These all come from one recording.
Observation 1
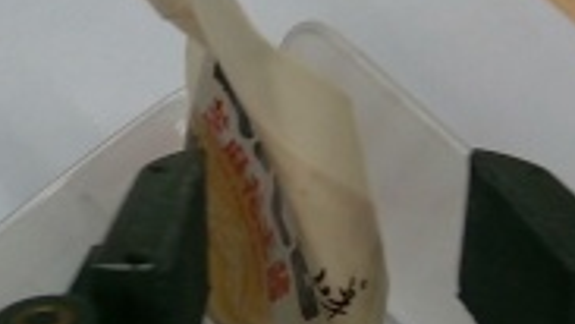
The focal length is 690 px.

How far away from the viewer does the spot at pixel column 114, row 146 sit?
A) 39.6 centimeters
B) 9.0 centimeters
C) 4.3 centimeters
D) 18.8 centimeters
D
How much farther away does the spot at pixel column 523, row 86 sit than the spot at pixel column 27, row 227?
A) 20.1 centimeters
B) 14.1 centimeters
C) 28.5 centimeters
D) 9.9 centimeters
D
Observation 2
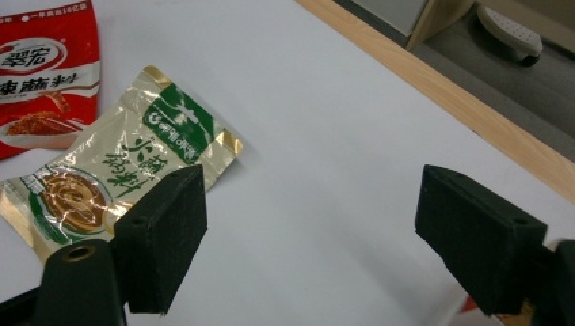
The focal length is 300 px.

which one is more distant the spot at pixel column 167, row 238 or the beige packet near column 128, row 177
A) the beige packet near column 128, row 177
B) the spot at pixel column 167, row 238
A
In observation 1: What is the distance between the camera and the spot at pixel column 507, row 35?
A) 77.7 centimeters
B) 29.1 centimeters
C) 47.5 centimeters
B
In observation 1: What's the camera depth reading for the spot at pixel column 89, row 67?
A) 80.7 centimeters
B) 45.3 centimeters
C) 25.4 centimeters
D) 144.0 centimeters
C
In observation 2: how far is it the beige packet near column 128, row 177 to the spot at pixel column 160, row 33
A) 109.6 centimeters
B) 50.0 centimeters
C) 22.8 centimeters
C
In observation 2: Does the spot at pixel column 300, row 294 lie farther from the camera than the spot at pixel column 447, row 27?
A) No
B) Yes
A
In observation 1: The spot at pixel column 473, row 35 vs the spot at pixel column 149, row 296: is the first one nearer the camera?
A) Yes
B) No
B
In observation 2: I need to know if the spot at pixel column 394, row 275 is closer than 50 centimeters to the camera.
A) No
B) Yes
B
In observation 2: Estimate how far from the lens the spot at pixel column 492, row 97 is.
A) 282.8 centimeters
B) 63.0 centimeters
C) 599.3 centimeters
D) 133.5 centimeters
D
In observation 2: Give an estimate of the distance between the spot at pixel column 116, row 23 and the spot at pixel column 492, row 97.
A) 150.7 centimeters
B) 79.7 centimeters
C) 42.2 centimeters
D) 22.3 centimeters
A
